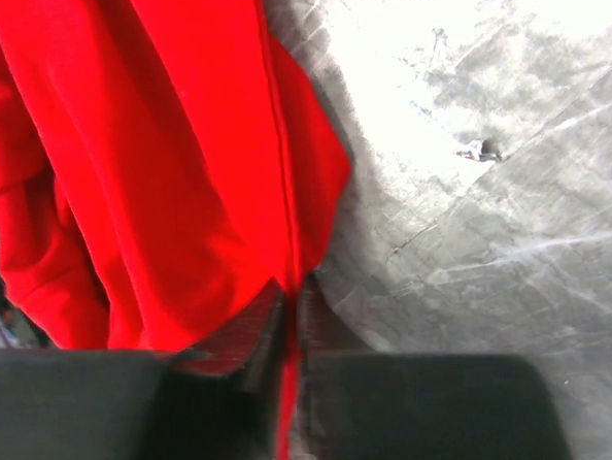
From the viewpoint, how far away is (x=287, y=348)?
12.4 cm

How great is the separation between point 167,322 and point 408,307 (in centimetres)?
8.8

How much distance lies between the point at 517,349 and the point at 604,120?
0.067 meters

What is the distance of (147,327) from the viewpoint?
0.501 feet

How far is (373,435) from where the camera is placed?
0.030m

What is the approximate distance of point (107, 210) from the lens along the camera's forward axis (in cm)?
16.7

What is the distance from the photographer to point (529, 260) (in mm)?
109

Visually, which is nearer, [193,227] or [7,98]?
[193,227]

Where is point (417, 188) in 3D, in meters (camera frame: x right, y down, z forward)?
(0.034, -0.013, 0.122)

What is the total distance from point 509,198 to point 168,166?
0.392 feet

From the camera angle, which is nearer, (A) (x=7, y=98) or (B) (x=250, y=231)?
(B) (x=250, y=231)

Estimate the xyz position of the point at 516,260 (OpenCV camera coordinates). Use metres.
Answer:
(0.058, 0.008, 0.111)

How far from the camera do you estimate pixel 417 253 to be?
5.08 inches

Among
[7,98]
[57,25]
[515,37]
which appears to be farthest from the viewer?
[7,98]

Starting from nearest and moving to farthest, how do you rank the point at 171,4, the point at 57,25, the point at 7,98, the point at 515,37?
the point at 515,37, the point at 171,4, the point at 57,25, the point at 7,98

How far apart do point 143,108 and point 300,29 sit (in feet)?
0.223

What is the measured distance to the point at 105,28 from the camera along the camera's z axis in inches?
5.99

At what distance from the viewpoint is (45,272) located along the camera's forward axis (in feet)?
0.662

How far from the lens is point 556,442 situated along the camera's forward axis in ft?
0.096

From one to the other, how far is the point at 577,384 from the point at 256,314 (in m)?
0.091

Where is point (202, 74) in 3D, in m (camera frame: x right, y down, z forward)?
(-0.035, -0.053, 0.137)
